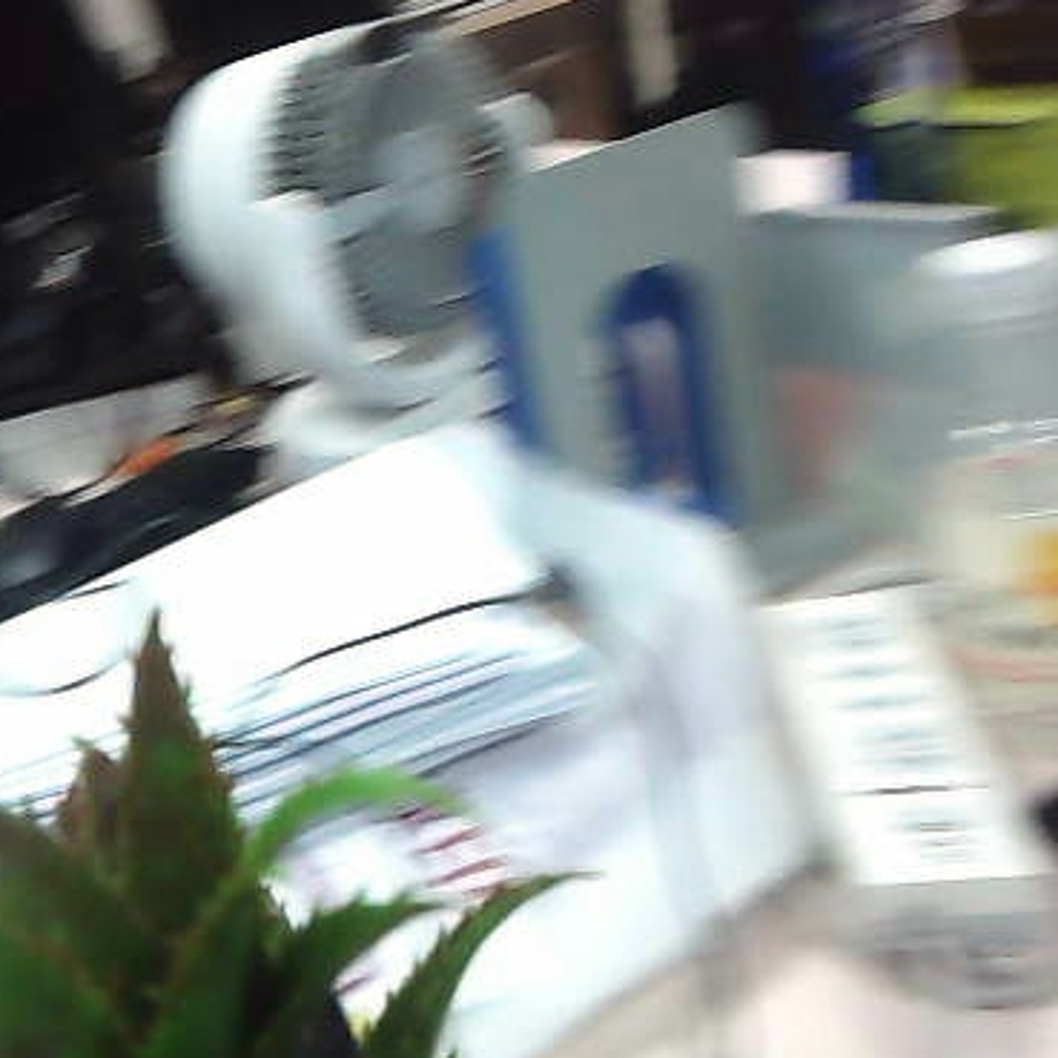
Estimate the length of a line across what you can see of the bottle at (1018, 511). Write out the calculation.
Real size ≈ 19.1 cm
Endpoints: (976, 243), (1053, 724)
Size in pixels = √((1053 - 976)² + (724 - 243)²) = 487 px
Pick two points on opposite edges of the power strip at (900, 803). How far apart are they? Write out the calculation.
Real size ≈ 6.5 cm
Endpoints: (823, 827), (1004, 773)
Size in pixels = √((1004 - 823)² + (827 - 773)²) = 189 px
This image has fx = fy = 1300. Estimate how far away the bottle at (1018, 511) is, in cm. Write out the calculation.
Distance from the camera = focal length × real size / size in pixels = 1300 × 19.1 / 487 = 51.0 cm
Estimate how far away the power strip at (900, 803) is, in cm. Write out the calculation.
Distance from the camera = focal length × real size / size in pixels = 1300 × 6.5 / 189 = 44.7 cm
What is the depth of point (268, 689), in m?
0.552
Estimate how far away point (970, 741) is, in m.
0.482
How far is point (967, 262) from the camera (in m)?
0.473
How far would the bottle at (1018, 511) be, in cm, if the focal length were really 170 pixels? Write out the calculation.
Distance from the camera = focal length × real size / size in pixels = 170 × 19.1 / 487 = 6.7 cm
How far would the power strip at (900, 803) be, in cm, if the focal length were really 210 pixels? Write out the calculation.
Distance from the camera = focal length × real size / size in pixels = 210 × 6.5 / 189 = 7.2 cm
